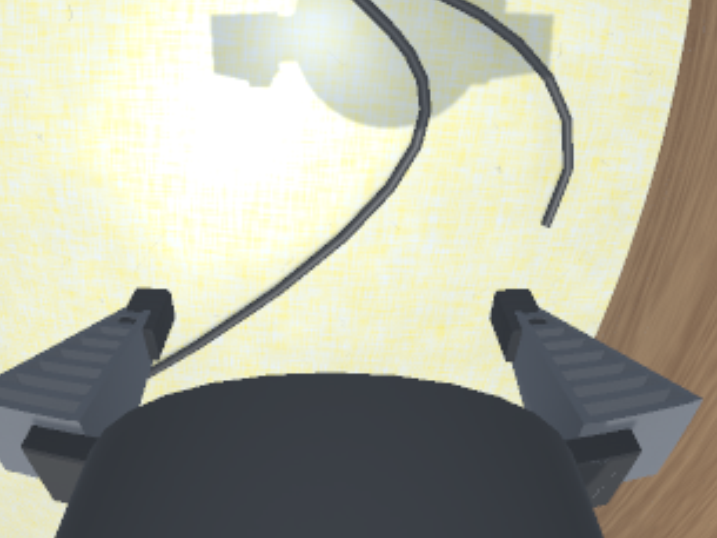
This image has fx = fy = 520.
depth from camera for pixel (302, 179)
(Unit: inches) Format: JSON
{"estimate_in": 8.7}

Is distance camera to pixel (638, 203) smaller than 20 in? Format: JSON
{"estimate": true}

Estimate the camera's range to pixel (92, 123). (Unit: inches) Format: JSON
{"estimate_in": 7.8}

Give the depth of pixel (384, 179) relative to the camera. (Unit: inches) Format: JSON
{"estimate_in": 8.8}

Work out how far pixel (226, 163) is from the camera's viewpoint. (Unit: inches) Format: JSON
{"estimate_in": 8.4}

